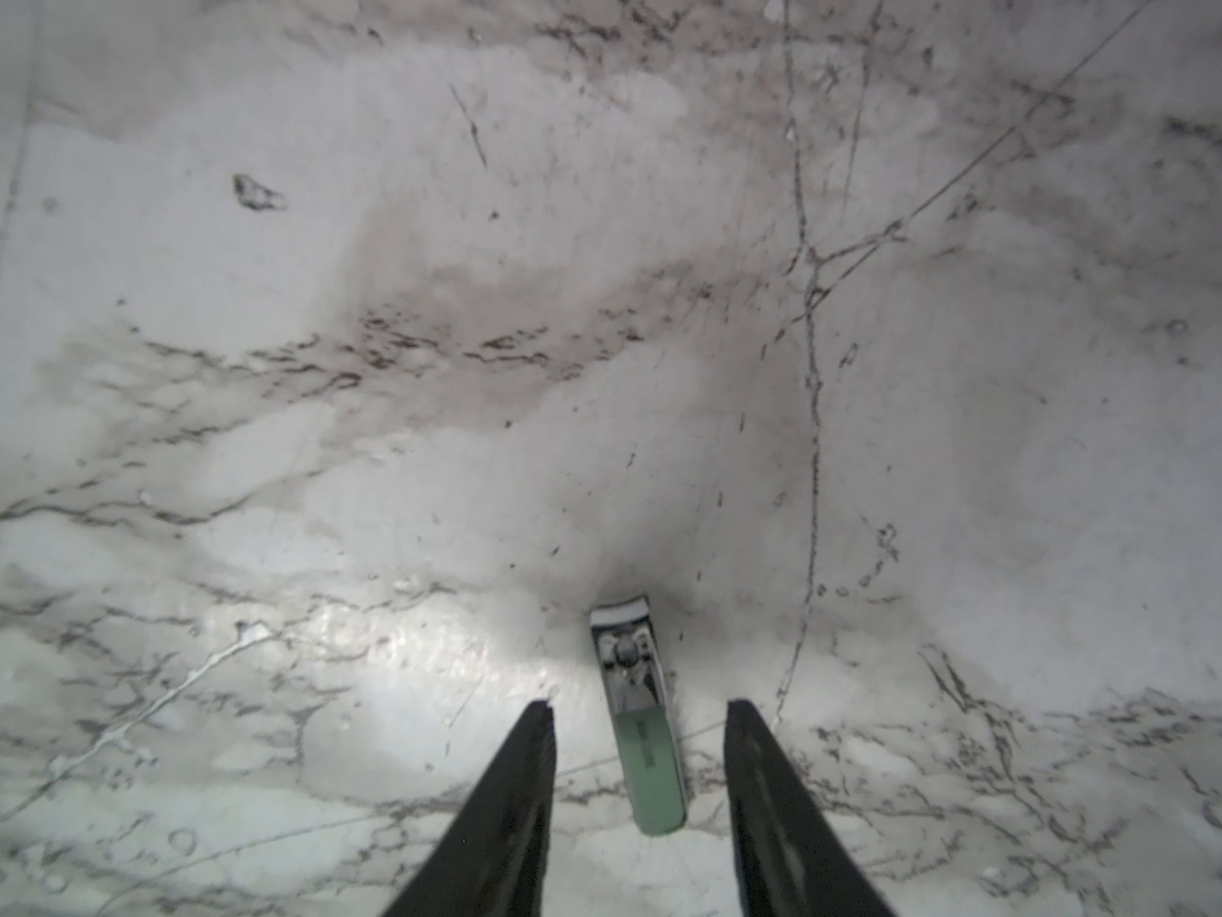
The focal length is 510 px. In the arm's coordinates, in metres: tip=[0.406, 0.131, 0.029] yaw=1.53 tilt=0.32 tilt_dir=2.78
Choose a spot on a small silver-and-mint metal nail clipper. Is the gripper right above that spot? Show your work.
Small silver-and-mint metal nail clipper: at (638, 719)
Where the gripper would land: (642, 704)
Error right in the image ≈ -0.001 m
Error up in the image ≈ -0.003 m
Image right, in the arm's axes = (cos(yaw), sin(yaw)) = (cos(1.53), sin(1.53)) = (0.041, 0.999)
Image up, in the arm's axes = (-sin(yaw), cos(yaw)) = (-0.999, 0.041)
Move = error right × image right + error up × image up = -0.001 × (0.041, 0.999) + (-0.003) × (-0.999, 0.041) = (0.003, -0.001) m
Target = tip + move = (0.406, 0.131) + (0.003, -0.001) = (0.409, 0.130) m
Distance to move = √(0.003² + (-0.001)²) = 0.003 m
Lined up (within 0.02 m)? 0.003 < 0.02, so yes
